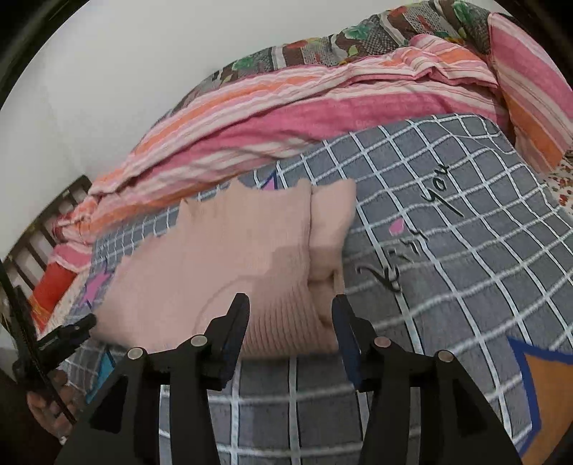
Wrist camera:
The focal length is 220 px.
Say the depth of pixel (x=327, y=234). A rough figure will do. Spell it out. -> Nineteen centimetres.
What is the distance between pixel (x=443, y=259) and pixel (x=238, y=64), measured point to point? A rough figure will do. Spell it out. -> Fifty-seven centimetres.
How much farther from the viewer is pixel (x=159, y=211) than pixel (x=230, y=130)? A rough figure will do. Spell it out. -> Eight centimetres.
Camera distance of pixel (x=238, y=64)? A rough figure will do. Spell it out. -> Thirty-nine centimetres.
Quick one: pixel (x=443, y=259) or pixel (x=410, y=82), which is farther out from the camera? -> Pixel (x=410, y=82).
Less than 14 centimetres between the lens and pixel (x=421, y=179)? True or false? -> False.
